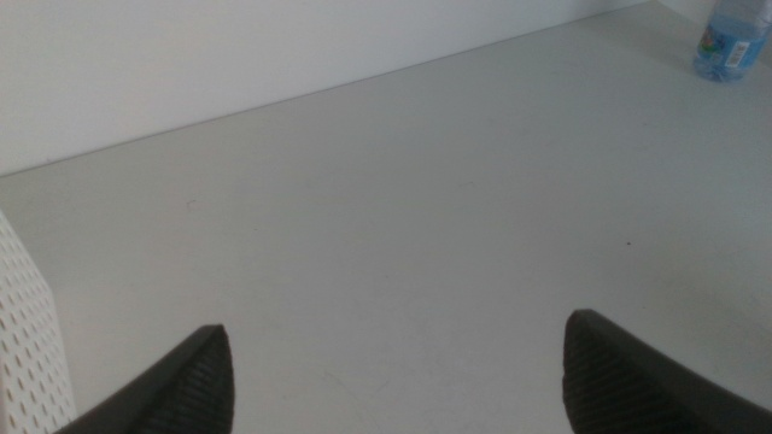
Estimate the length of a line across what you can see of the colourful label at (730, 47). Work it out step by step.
Physical span ≈ 3.3 cm
Endpoints: (726, 66), (733, 37)
Span in pixels = √((733 - 726)² + (66 - 37)²) = 30 px
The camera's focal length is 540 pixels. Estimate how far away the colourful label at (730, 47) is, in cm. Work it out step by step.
Distance from the camera = focal length × physical span / span in pixels = 540 × 3.3 / 30 = 59.4 cm
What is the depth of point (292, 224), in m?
0.510
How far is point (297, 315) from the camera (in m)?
0.443
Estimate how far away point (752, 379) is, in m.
0.401
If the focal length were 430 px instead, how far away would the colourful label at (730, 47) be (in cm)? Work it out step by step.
Distance from the camera = focal length × physical span / span in pixels = 430 × 3.3 / 30 = 47.3 cm
